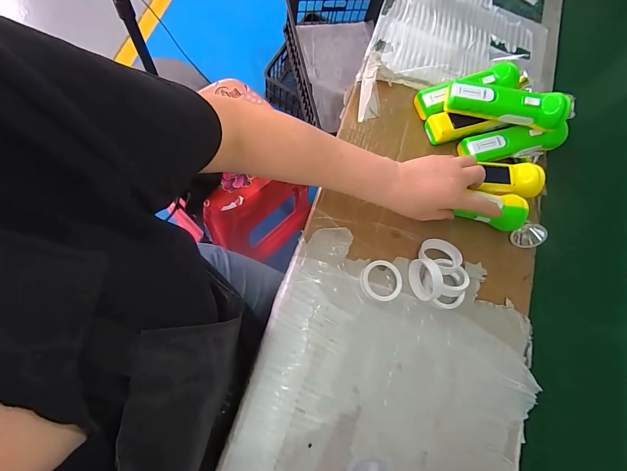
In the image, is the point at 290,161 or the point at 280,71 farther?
the point at 280,71

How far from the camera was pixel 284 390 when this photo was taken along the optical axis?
37.1 centimetres

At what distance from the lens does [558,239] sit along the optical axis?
1.887ft

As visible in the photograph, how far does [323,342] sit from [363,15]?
127.0 cm

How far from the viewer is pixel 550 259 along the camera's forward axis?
1.811 feet

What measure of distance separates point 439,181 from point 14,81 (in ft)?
1.172

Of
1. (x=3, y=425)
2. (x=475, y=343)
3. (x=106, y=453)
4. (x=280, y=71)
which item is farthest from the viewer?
(x=280, y=71)

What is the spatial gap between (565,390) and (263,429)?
576 mm

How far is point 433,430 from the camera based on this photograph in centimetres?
38.1

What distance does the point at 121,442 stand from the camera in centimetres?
18.2

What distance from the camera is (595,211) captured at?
68.1cm

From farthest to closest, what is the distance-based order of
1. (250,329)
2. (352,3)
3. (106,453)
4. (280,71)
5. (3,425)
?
(280,71)
(352,3)
(250,329)
(106,453)
(3,425)

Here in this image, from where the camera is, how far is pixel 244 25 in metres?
1.458

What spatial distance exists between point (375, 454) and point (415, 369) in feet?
0.354

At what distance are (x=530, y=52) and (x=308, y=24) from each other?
0.954m

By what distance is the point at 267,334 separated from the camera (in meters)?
0.388

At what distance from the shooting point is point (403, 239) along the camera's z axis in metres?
0.440

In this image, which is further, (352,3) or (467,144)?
(352,3)

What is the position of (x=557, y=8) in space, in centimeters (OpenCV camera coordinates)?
(42.8, -39.8, 55.2)

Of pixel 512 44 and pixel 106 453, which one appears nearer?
pixel 106 453

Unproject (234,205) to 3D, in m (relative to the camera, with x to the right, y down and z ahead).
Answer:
(-0.168, -0.064, 0.667)

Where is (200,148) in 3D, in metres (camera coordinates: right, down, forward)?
(-0.101, -0.078, 0.281)
